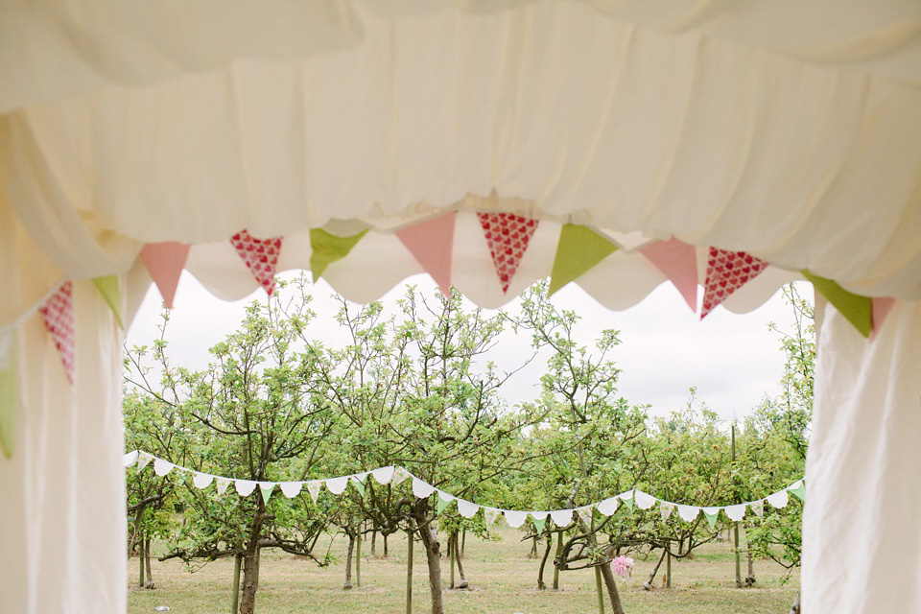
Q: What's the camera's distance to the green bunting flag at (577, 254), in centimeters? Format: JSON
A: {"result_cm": 308.8}
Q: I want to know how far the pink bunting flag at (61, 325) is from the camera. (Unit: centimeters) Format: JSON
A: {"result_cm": 287.9}
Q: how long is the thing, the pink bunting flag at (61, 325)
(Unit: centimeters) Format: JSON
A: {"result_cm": 21.8}
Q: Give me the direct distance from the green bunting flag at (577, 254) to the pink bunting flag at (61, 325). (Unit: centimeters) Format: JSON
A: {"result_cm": 123.0}
